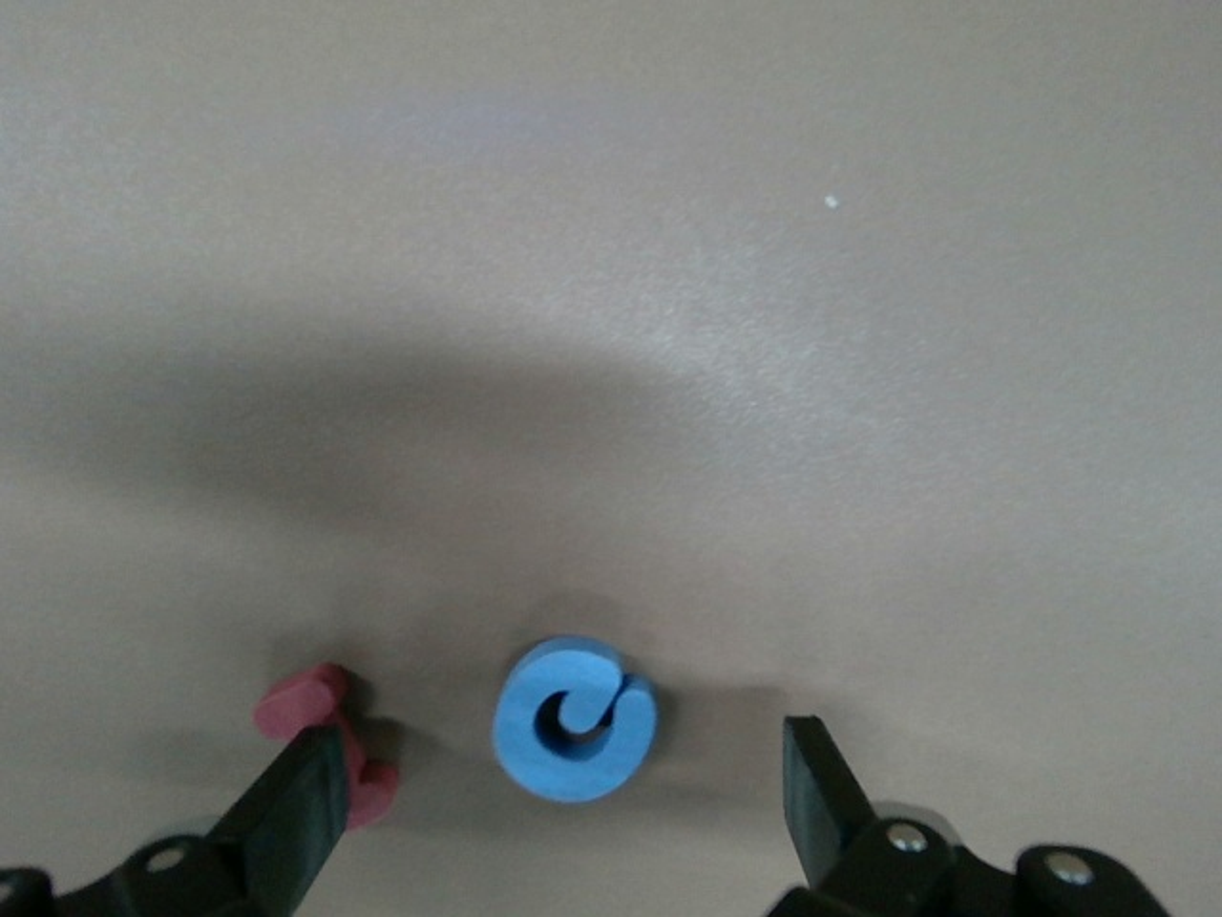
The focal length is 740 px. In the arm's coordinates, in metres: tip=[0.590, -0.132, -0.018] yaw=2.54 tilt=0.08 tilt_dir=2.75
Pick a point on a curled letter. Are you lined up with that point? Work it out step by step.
Curled letter: pixel (575, 719)
Where the gripper would land: (566, 730)
Error right in the picture ≈ 0.001 m
Error up in the picture ≈ 0.011 m
Picture right, in the arm's axes = (cos(yaw), sin(yaw)) = (cos(2.54), sin(2.54)) = (-0.824, 0.566)
Picture up, in the arm's axes = (-sin(yaw), cos(yaw)) = (-0.566, -0.824)
Move = error right × picture right + error up × picture up = 0.001 × (-0.824, 0.566) + 0.011 × (-0.566, -0.824) = (-0.007, -0.008) m
Target = tip + move = (0.590, -0.132) + (-0.007, -0.008) = (0.583, -0.140) m
Distance to move = √((-0.007)² + (-0.008)²) = 0.011 m
Lined up (within 0.02 m)? 0.011 < 0.02, so yes
